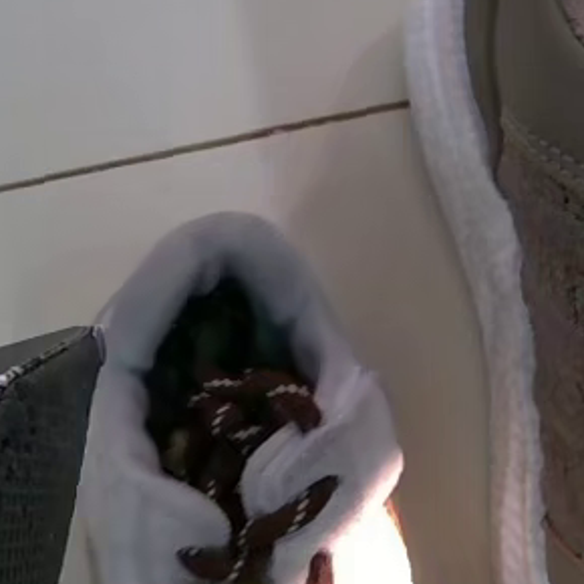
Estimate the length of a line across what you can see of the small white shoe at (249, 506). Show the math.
Real size ~ 5.7 cm
Opposite edges: (90, 529), (393, 487)
Size in the image = sqrt((393 - 90)**2 + (529 - 487)**2) = 306 px
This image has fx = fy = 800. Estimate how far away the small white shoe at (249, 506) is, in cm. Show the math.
Depth = focal length * real size / size in the image = 800 * 5.7 / 306 = 14.9 cm
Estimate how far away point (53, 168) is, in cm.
21.7
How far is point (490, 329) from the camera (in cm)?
18.8
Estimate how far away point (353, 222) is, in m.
0.21
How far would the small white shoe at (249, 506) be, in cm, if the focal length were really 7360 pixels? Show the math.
Depth = focal length * real size / size in the image = 7360 * 5.7 / 306 = 137.1 cm
